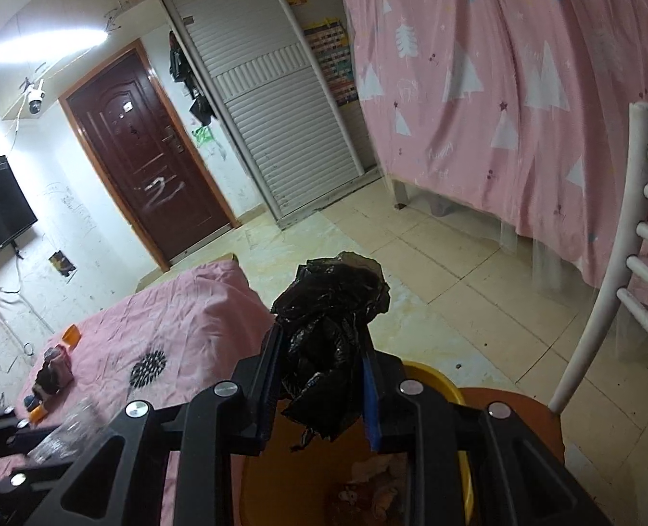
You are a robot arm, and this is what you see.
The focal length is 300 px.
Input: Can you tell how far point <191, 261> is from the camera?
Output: It's roughly 248.8 centimeters from the lens.
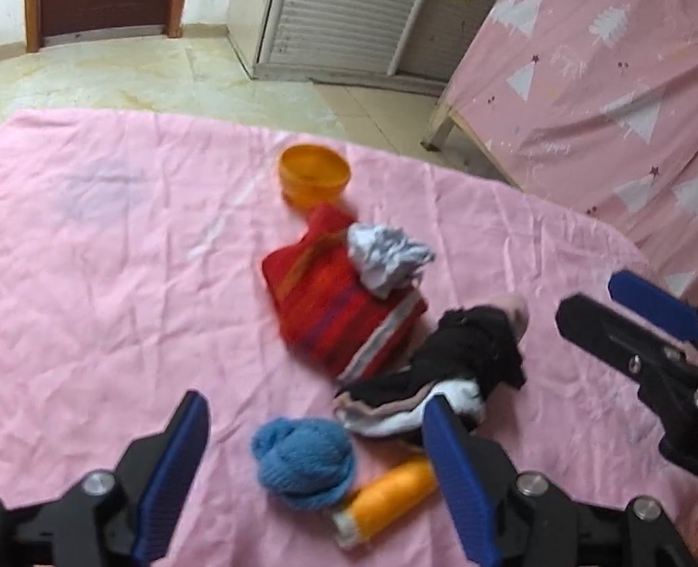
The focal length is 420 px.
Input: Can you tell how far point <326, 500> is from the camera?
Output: It's roughly 12.5 centimeters from the lens.
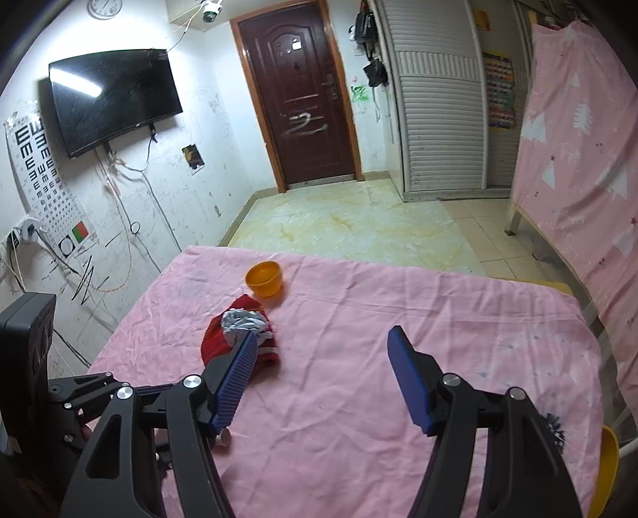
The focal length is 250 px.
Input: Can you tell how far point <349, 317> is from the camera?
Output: It's roughly 21.8 centimeters from the lens.
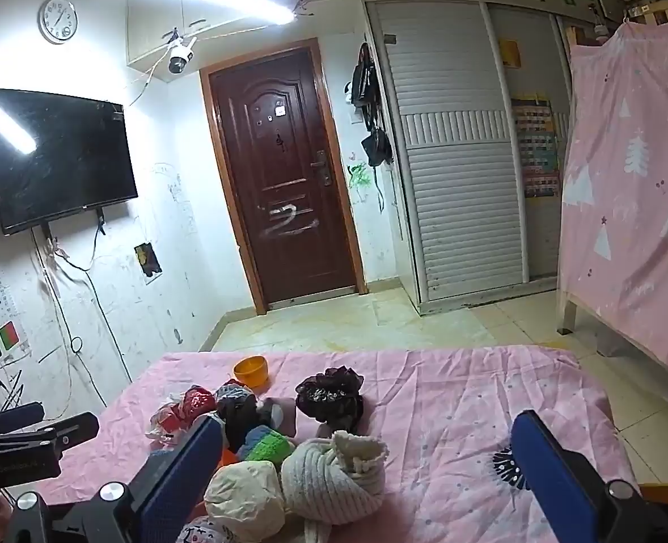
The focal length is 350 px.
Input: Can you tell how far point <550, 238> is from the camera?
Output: It's roughly 203.4 centimeters from the lens.
